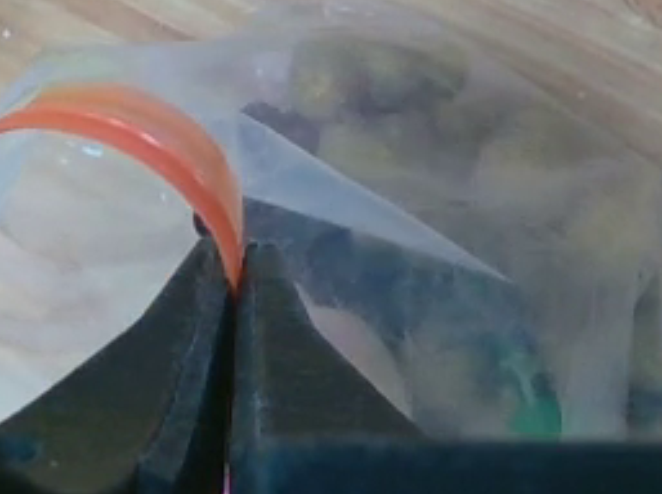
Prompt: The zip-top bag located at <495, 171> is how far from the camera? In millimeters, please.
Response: The camera is 361 mm from the zip-top bag located at <495, 171>.

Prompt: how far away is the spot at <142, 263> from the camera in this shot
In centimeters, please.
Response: I'd say 39.5 cm.

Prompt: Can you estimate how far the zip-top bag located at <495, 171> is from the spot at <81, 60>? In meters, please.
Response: Close to 0.175 m.

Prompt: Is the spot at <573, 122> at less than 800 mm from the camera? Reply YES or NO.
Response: YES

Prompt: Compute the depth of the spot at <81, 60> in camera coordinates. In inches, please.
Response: 16.0 in, roughly.

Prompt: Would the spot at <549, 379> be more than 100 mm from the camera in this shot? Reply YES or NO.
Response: YES

